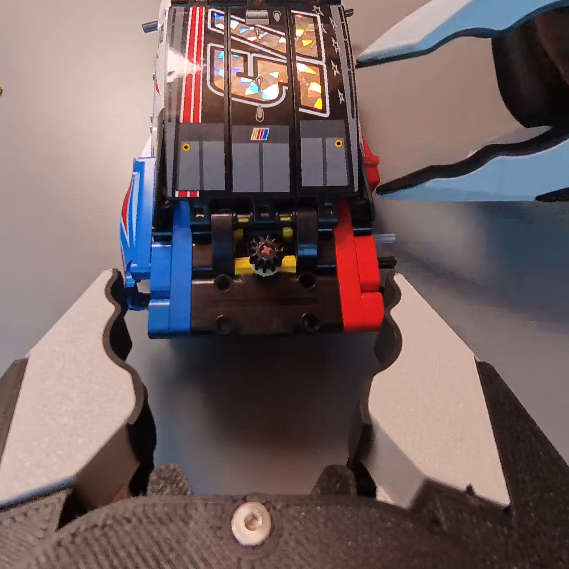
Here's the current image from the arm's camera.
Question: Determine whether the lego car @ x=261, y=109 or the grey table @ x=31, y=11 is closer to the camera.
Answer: The lego car

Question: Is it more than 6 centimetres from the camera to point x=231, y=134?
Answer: Yes

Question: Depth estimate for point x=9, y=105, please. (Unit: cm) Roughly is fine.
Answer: 19 centimetres

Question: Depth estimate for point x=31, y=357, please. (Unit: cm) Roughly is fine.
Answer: 8 centimetres

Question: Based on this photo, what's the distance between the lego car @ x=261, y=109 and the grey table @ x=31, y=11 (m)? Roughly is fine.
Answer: 0.22 metres

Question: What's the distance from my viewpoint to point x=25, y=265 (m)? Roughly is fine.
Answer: 0.16 metres

